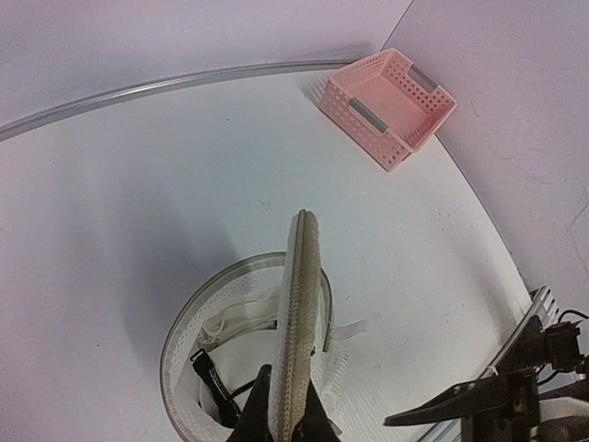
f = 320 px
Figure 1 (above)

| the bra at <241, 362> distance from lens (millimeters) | 285 |
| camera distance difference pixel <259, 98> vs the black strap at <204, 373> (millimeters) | 293 |
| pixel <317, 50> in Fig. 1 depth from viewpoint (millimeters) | 672 |
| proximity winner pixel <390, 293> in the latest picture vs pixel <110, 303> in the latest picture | pixel <110, 303> in the latest picture |
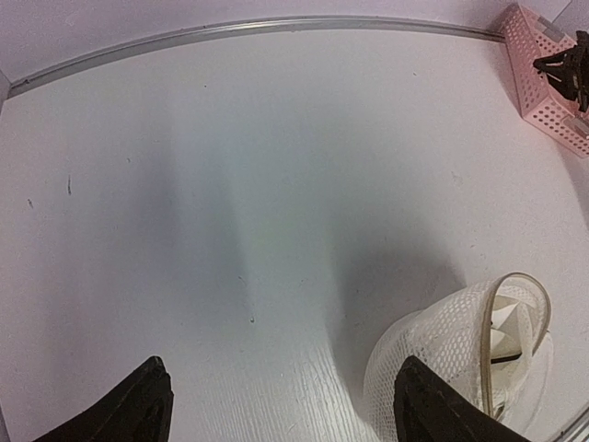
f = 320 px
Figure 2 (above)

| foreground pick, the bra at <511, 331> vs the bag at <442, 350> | bag |
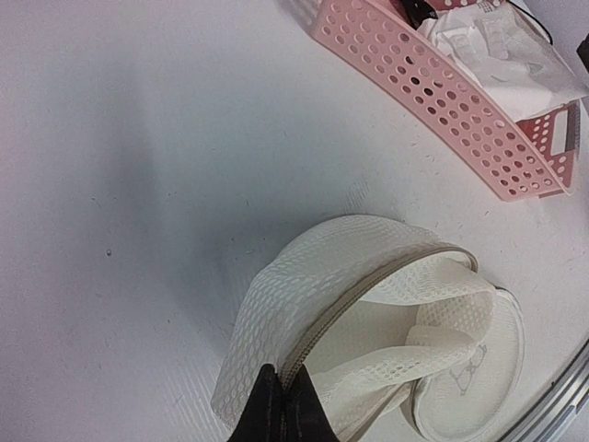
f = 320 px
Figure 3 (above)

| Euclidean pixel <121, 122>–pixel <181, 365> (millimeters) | 190 |
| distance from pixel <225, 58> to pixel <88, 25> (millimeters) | 153 |
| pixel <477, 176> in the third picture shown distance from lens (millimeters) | 278 |
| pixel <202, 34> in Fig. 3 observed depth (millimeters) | 248 |
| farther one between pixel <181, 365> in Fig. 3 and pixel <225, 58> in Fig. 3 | pixel <225, 58> in Fig. 3 |
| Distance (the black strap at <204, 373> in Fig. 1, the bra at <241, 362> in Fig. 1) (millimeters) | 39 |
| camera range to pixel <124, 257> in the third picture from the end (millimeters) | 367 |
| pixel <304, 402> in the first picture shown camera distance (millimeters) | 69 |
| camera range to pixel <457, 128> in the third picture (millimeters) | 247 |
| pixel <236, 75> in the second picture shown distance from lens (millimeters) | 371 |
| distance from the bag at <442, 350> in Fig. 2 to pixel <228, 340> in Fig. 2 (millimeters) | 192 |
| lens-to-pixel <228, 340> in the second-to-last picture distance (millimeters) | 282 |
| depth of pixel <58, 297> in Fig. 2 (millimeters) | 272 |
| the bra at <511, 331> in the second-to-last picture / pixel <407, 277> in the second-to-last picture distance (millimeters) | 127 |
